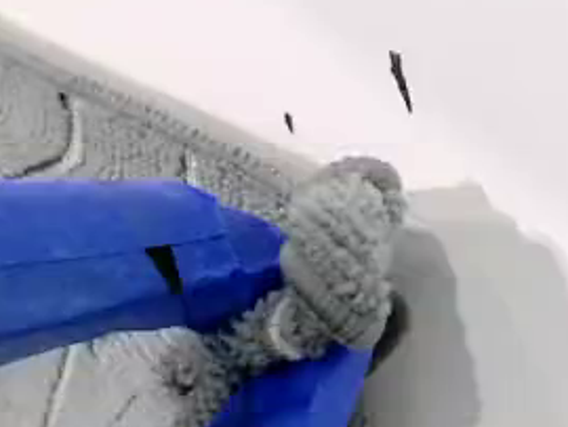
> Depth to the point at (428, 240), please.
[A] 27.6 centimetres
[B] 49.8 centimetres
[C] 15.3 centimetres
C
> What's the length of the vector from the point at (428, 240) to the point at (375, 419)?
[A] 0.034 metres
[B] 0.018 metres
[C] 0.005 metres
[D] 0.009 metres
A
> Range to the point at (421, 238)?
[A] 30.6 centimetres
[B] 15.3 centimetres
B
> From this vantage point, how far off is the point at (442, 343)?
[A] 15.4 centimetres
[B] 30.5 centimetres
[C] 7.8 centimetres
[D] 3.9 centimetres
A
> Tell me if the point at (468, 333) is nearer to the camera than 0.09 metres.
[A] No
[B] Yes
A
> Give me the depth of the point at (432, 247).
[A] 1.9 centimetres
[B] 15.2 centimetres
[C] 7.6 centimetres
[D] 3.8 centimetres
B
